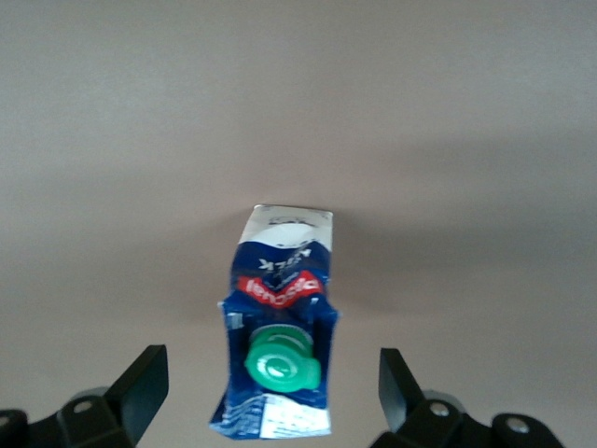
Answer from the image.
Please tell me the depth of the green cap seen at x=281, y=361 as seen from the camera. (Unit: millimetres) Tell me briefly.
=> In camera coordinates, the green cap seen at x=281, y=361 has a depth of 161mm.
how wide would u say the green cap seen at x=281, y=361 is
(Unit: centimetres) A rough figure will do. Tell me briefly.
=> From the image, the width of the green cap seen at x=281, y=361 is estimated at 3cm.
